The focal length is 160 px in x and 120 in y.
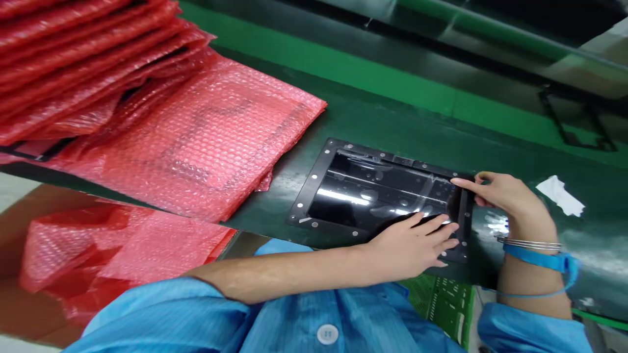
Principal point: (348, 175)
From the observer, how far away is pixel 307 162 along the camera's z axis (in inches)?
10.88

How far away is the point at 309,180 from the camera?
0.251 meters

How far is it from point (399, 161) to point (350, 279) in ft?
0.773

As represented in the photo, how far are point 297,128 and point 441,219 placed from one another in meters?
0.286

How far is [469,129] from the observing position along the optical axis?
34.7 cm

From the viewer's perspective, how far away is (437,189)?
282mm

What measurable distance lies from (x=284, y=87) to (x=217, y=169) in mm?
195

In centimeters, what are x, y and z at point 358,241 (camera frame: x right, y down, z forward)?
(1.5, 12.6, 23.4)

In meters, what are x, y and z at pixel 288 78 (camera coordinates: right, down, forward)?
(-0.115, -0.245, 0.313)

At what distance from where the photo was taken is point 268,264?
0.191 metres

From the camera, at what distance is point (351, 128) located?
0.310 metres

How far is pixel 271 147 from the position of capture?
236 mm

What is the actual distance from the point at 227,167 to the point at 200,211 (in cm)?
8.0

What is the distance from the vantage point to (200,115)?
0.773 feet

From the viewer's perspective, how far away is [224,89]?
0.812 feet

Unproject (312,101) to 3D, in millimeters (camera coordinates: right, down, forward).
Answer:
(-58, -157, 262)

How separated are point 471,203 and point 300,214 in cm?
28.8

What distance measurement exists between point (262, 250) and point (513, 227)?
461mm
